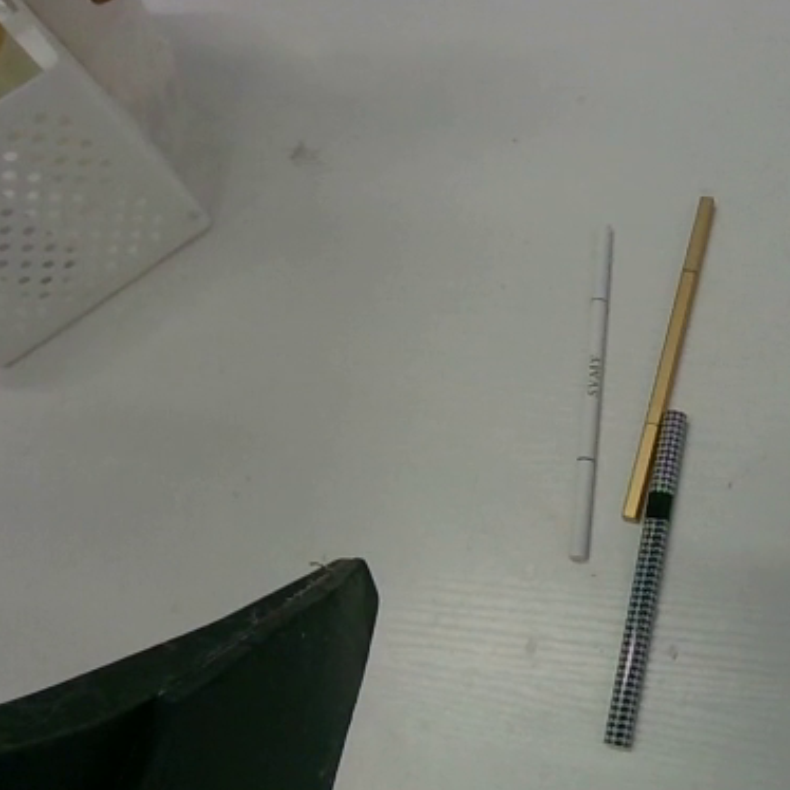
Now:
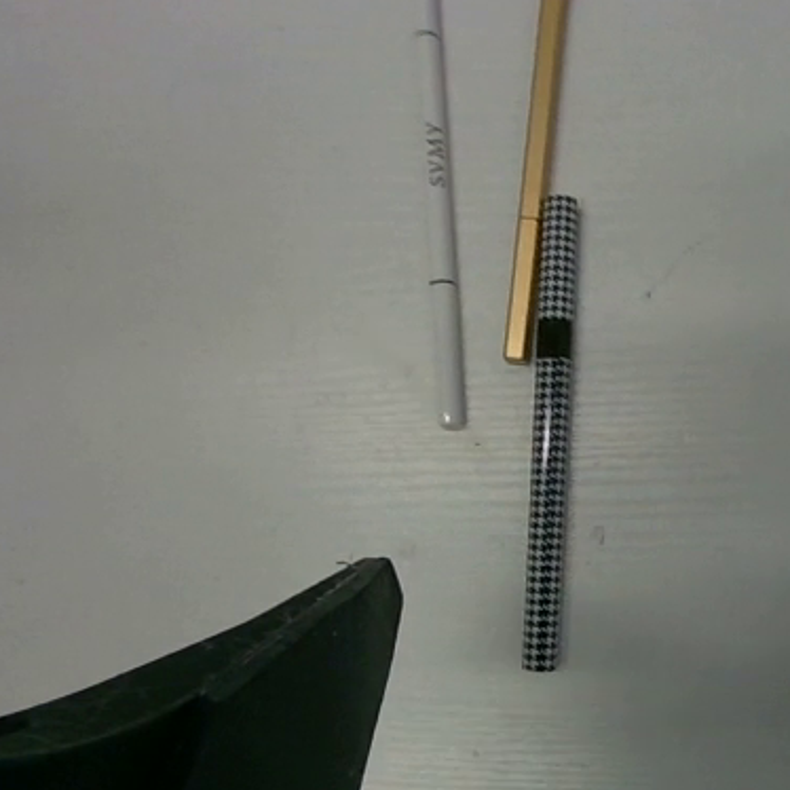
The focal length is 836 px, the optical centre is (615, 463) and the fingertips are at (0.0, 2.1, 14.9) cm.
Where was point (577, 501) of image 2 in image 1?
[660, 625]
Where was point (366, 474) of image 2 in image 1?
[510, 585]
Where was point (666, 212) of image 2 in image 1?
[749, 431]
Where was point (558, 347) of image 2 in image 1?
[661, 512]
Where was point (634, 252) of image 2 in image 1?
[723, 455]
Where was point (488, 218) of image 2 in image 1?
[623, 421]
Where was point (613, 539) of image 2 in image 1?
[683, 657]
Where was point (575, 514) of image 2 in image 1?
[657, 634]
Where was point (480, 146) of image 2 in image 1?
[623, 375]
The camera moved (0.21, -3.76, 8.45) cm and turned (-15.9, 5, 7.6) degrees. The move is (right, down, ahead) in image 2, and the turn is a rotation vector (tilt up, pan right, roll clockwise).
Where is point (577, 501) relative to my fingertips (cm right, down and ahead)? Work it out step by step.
Match in image 1: (660, 625)
Lens distortion: small
Without the rotation = (660, 625) rotated by (15.9, -5, -7.6) degrees = (592, 389)
Parallax in y = 389 − 501 = -112 px
Pixels from centre = 389 − 463 = -74 px
Depth = (focal length × move down − pixels from centre × move ahead) / parallax = (836 × (-3.76) − (-74) × 8.45) / (-112) = (-3143.36 − (-625.3)) / (-112) = -2518.06 / (-112) = 22.5 cm
Right of the camera = (x − centre x) × depth / focal length = (577 − 615) × 22.5 / 836 = -1.0 cm
Down from the camera = (y − centre y) × depth / focal length = (501 − 463) × 22.5 / 836 = 1.0 cm
Offset = (right, down, depth) − fingertips = (-1.0, 1.0, 22.5) − (0.0, 2.1, 14.9) = (-1.0, -1.1, 7.6) cm
Would closing now pinch that exact spot? no
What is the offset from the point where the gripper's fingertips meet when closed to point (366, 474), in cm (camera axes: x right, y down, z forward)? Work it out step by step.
Match in image 1: (510, 585)
Lens distortion: small
Without the rotation = (510, 585) rotated by (15.9, -5, -7.6) degrees = (437, 370)
Parallax in y = 370 − 474 = -104 px
Pixels from centre = 370 − 463 = -93 px
Depth = (focal length × move down − pixels from centre × move ahead) / parallax = (836 × (-3.76) − (-93) × 8.45) / (-104) = (-3143.36 − (-785.85)) / (-104) = -2357.51 / (-104) = 22.7 cm
Right of the camera = (x − centre x) × depth / focal length = (366 − 615) × 22.7 / 836 = -6.8 cm
Down from the camera = (y − centre y) × depth / focal length = (474 − 463) × 22.7 / 836 = 0.3 cm
Offset = (right, down, depth) − fingertips = (-6.8, 0.3, 22.7) − (0.0, 2.1, 14.9) = (-6.8, -1.8, 7.8) cm
Would closing now pinch that exact spot? no
